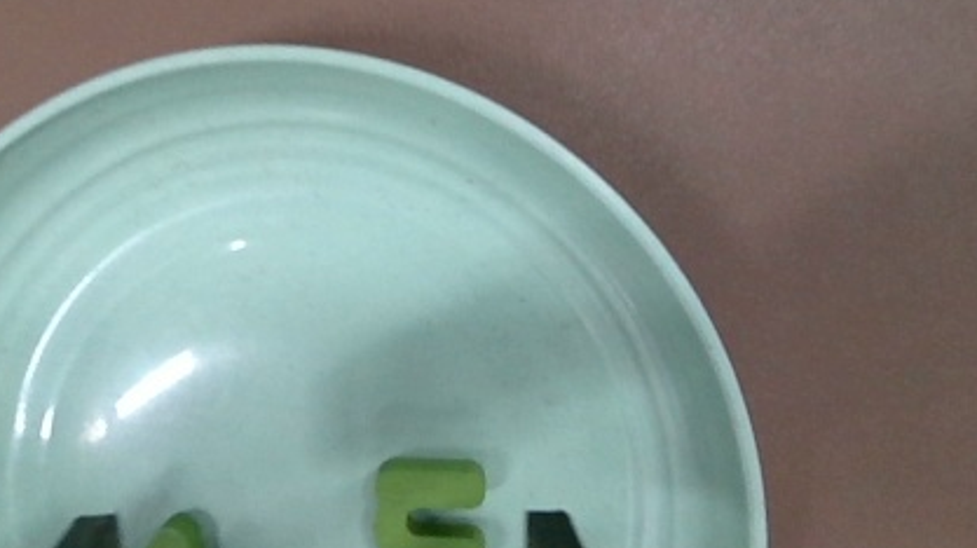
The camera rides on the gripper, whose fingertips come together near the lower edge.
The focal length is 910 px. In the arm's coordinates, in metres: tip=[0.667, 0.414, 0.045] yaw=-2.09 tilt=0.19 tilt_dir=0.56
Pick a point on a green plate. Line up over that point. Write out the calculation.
Green plate: at (263, 256)
Where the gripper would land: (365, 472)
Error right in the picture ≈ -0.022 m
Error up in the picture ≈ 0.048 m
Picture right, in the arm's axes = (cos(yaw), sin(yaw)) = (cos(-2.09), sin(-2.09)) = (-0.496, -0.868)
Picture up, in the arm's axes = (-sin(yaw), cos(yaw)) = (0.868, -0.496)
Move = error right * picture right + error up * picture up = -0.022 * (-0.496, -0.868) + 0.048 * (0.868, -0.496) = (0.053, -0.005) m
New position = tip + move = (0.667, 0.414) + (0.053, -0.005) = (0.720, 0.409) m
Length of the move = sqrt(0.053^2 + (-0.005)^2) = 0.053 m
Lined up to begin with (within 0.02 m)? 0.053 >= 0.02, so no
